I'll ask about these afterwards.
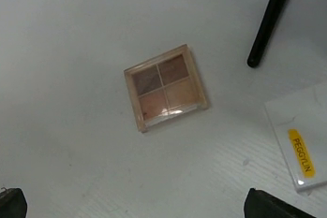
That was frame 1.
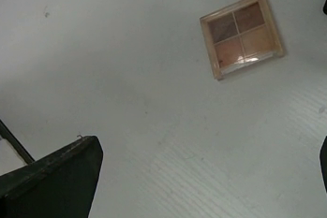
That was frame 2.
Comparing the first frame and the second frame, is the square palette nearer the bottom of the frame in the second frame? No.
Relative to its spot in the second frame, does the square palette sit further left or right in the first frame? Left.
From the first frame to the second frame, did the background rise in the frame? Yes.
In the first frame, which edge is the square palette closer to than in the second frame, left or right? Left.
